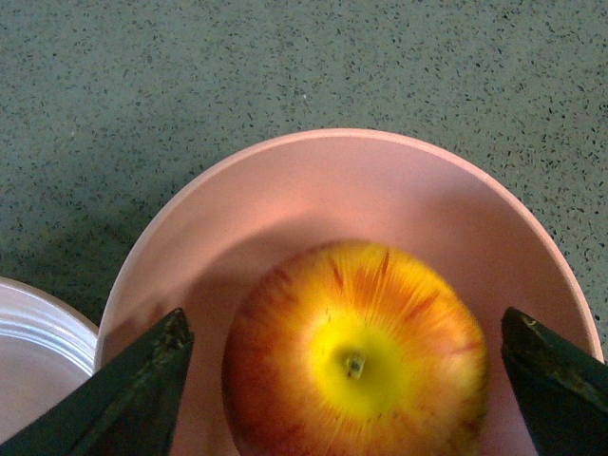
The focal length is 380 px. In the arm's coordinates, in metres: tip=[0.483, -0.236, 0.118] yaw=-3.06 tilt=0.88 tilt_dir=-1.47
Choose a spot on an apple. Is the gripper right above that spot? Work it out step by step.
Apple: pixel (357, 359)
Where the gripper would land: (336, 313)
Error right in the picture ≈ 0.003 m
Error up in the picture ≈ -0.012 m
Picture right, in the arm's axes = (cos(yaw), sin(yaw)) = (cos(-3.06), sin(-3.06)) = (-0.997, -0.082)
Picture up, in the arm's axes = (-sin(yaw), cos(yaw)) = (0.082, -0.997)
Move = error right × picture right + error up × picture up = 0.003 × (-0.997, -0.082) + (-0.012) × (0.082, -0.997) = (-0.004, 0.012) m
New position = tip + move = (0.483, -0.236) + (-0.004, 0.012) = (0.479, -0.224) m
Length of the move = √((-0.004)² + 0.012²) = 0.013 m
Lined up (within 0.02 m)? 0.013 < 0.02, so yes
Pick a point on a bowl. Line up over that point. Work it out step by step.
Bowl: pixel (313, 190)
Where the gripper would land: (336, 313)
Error right in the picture ≈ -0.006 m
Error up in the picture ≈ 0.044 m
Picture right, in the arm's axes = (cos(yaw), sin(yaw)) = (cos(-3.06), sin(-3.06)) = (-0.997, -0.082)
Picture up, in the arm's axes = (-sin(yaw), cos(yaw)) = (0.082, -0.997)
Move = error right × picture right + error up × picture up = -0.006 × (-0.997, -0.082) + 0.044 × (0.082, -0.997) = (0.010, -0.043) m
New position = tip + move = (0.483, -0.236) + (0.010, -0.043) = (0.493, -0.279) m
Length of the move = √(0.010² + (-0.043)²) = 0.044 m
Already lined up (within 0.02 m)? 0.044 ≥ 0.02, so no
